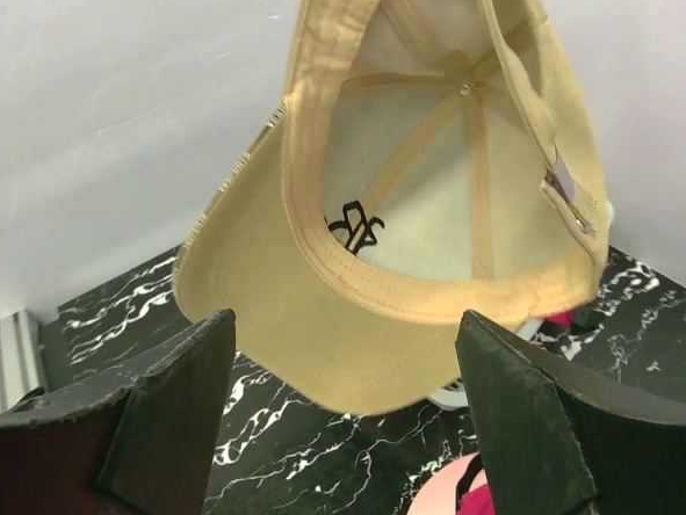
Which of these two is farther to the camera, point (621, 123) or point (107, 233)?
point (107, 233)

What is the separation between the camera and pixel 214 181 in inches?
30.13

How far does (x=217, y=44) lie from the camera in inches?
25.74

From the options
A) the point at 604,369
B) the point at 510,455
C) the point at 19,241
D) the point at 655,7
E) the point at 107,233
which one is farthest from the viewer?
the point at 107,233

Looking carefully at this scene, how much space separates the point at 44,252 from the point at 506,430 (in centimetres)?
75.4

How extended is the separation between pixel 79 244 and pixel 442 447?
601 mm

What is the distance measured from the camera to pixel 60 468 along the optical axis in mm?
61

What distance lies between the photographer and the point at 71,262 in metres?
0.709

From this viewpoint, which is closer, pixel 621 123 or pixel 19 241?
pixel 621 123

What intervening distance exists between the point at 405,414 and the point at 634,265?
1.229ft

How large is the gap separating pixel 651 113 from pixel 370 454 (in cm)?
48.0

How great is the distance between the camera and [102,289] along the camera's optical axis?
0.720 metres

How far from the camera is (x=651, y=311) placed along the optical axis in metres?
0.548

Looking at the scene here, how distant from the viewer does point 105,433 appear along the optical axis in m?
0.071

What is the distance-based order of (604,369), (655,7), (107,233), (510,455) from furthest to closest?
(107,233) > (604,369) > (655,7) > (510,455)

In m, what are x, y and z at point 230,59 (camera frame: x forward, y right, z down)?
(0.675, -0.167, -0.294)

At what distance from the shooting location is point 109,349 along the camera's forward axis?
2.070 ft

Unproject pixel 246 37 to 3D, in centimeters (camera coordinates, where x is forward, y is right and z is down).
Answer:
(67.1, -14.2, -32.5)

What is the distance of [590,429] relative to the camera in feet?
0.219

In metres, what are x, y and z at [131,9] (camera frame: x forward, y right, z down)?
(0.575, -0.268, -0.315)

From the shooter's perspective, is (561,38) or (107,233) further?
(107,233)

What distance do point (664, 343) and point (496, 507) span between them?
1.731ft

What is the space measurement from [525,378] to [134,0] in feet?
2.183
